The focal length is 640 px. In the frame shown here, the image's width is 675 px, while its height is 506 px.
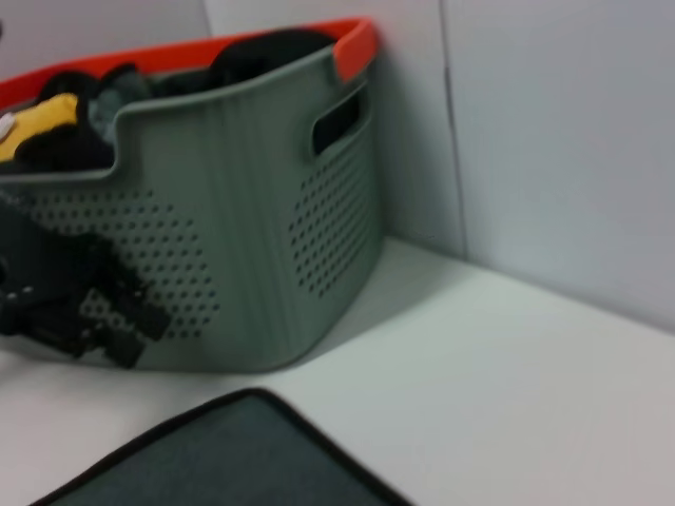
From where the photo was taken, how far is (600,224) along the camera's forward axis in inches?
17.14

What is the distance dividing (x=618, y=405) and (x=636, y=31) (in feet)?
0.71

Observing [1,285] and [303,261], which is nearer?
[1,285]

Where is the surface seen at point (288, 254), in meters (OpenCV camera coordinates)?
(-0.037, 0.000, 0.424)

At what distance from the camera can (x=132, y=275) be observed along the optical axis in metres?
0.42

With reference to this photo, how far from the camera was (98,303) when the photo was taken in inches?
17.65

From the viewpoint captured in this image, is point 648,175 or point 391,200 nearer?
point 648,175

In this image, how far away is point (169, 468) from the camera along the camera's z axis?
0.38 metres

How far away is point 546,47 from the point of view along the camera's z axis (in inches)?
16.41

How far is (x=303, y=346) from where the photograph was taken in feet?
1.51

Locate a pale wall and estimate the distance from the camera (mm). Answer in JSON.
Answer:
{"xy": [560, 137], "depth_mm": 434}

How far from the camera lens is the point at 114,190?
39.4 centimetres

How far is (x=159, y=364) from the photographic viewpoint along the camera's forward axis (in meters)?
0.47

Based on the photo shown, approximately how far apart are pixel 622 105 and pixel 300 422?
278mm

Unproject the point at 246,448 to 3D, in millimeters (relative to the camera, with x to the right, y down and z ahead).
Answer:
(-59, 117, 385)

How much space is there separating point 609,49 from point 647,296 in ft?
0.54

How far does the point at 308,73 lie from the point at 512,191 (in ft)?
0.59

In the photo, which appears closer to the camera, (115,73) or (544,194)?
(544,194)
